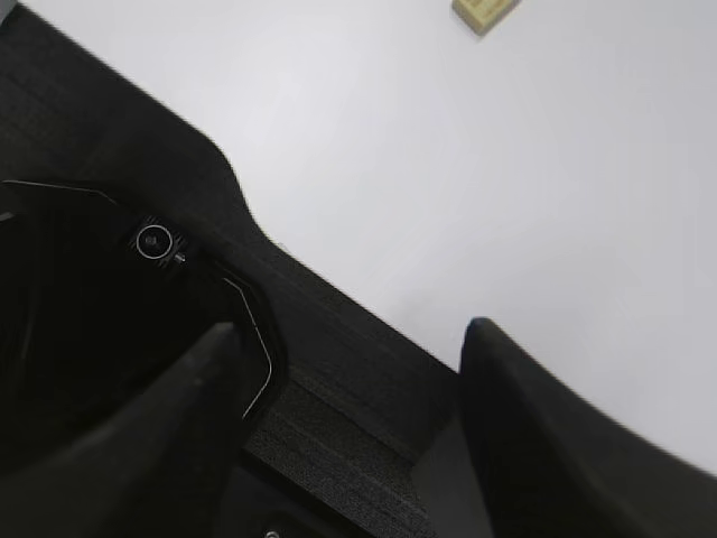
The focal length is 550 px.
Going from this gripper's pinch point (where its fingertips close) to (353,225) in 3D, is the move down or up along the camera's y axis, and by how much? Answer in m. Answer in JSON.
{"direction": "up", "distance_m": 0.036}

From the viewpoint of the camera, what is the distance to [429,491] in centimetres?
86.2

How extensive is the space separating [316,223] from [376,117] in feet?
0.204

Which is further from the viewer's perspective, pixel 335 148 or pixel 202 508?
pixel 335 148

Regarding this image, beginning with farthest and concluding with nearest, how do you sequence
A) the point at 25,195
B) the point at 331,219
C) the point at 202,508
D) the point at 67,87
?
the point at 67,87, the point at 25,195, the point at 331,219, the point at 202,508

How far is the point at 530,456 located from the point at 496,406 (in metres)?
0.015

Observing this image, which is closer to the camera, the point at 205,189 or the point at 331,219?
the point at 331,219

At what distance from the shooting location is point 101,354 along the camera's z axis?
21.60 inches

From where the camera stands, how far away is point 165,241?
79.7 centimetres

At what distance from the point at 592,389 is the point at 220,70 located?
24.6cm

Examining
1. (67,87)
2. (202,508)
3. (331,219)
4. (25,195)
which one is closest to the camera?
(202,508)

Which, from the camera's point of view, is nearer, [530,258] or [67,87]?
[530,258]

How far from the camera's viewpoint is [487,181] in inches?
11.05

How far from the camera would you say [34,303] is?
0.380 meters

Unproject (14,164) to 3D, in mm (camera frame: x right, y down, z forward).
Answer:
(-587, -140, 939)

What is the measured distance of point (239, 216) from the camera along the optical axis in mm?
947

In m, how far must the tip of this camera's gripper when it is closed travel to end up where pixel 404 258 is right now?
0.158

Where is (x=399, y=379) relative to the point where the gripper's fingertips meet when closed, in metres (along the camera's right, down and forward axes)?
(0.069, 0.206, 0.839)

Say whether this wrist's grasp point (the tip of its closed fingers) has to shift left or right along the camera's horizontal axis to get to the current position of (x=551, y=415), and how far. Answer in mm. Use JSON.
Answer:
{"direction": "right", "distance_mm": 29}

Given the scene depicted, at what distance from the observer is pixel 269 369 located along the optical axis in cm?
84.9

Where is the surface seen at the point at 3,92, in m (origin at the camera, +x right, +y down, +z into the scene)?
(-0.607, -0.263, 0.941)

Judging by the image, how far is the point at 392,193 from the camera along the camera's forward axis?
10.93 inches

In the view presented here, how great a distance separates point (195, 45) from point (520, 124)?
0.554 feet

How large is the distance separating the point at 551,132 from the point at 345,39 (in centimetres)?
11.6

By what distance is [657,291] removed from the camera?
28.3 centimetres

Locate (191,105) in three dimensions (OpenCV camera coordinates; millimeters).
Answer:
(-84, -70, 274)

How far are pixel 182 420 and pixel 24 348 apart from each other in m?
0.349
